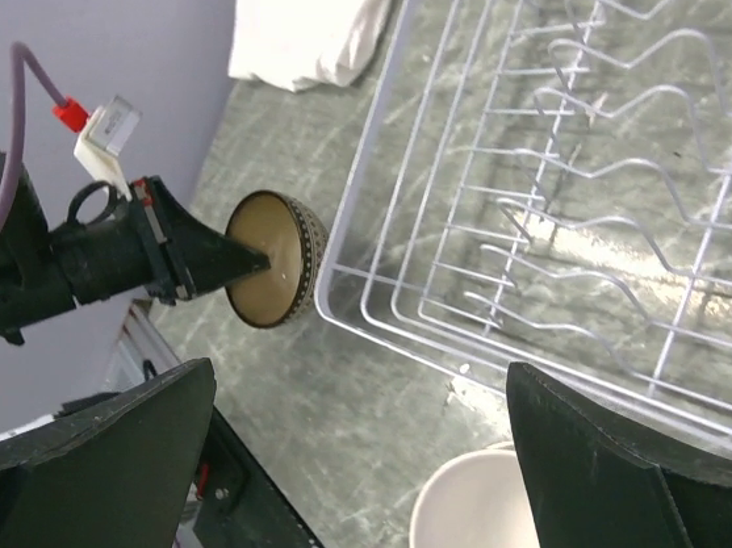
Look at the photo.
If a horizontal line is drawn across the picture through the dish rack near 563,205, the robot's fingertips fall below it.
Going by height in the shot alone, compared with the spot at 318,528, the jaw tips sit higher.
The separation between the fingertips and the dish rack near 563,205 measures 10.5 inches.
